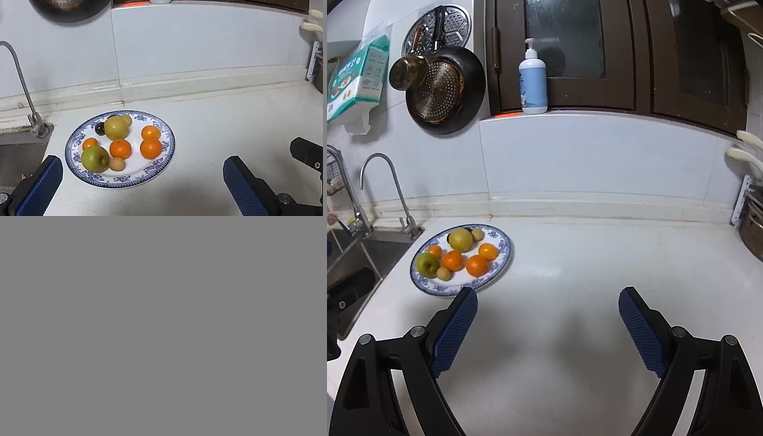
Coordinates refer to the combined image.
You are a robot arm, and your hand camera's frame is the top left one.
- camera-to-blue-patterned white plate at (163,156) distance (cm): 33.9
- estimated 3D distance, the yellow-green pear at (116,128) to the blue-patterned white plate at (163,156) (cm): 10.8
- the green apple at (95,158) grip opening (cm): 5.0
- distance between the dark round fruit at (100,129) and the green apple at (95,158) (cm): 10.4
